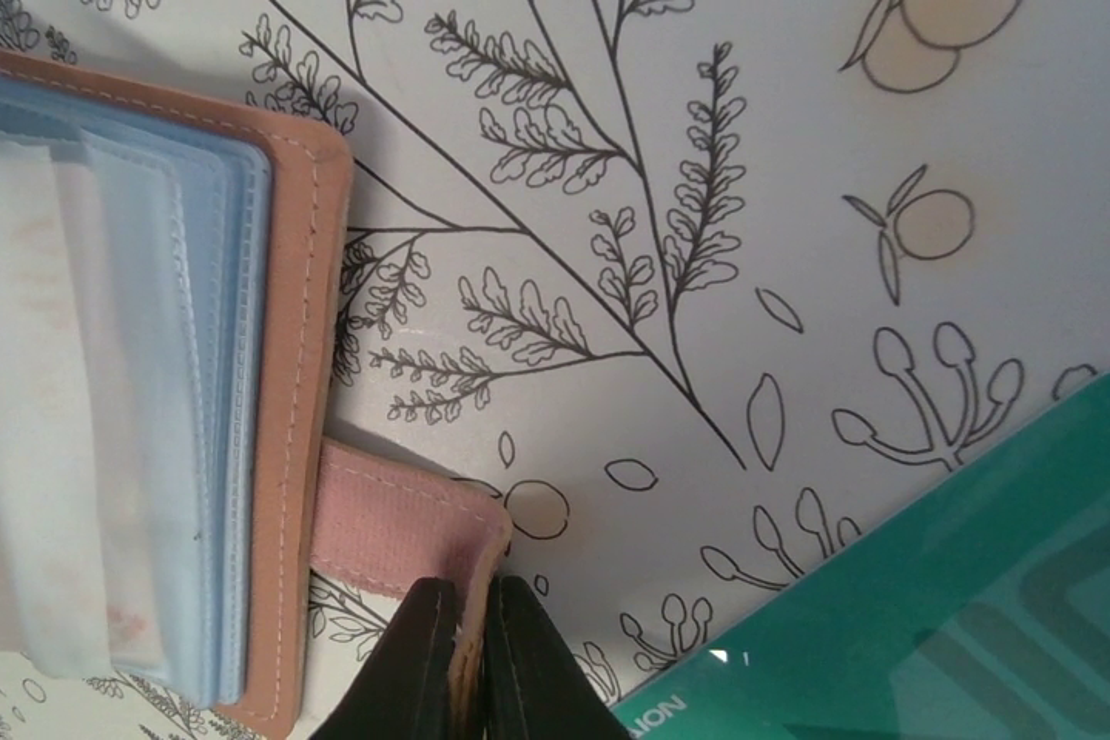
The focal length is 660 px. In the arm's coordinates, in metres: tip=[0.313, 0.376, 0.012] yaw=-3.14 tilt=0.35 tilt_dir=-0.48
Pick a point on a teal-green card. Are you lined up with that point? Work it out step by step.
Teal-green card: at (941, 639)
Spot straight below the gripper: (482, 604)
Offset right in the picture ≈ 0.056 m
Offset up in the picture ≈ 0.007 m (measured parallel to the ground, though from here the point appears below the landing spot)
Picture right, in the arm's axes = (cos(yaw), sin(yaw)) = (cos(-3.14), sin(-3.14)) = (-1.000, -0.002)
Picture up, in the arm's axes = (-sin(yaw), cos(yaw)) = (0.002, -1.000)
Move = offset right × picture right + offset up × picture up = 0.056 × (-1.000, -0.002) + 0.007 × (0.002, -1.000) = (-0.056, -0.007) m
Target = tip + move = (0.313, 0.376) + (-0.056, -0.007) = (0.257, 0.369) m
Distance to move = √((-0.056)² + (-0.007)²) = 0.056 m
Lined up (within 0.02 m)? 0.056 ≥ 0.02, so no
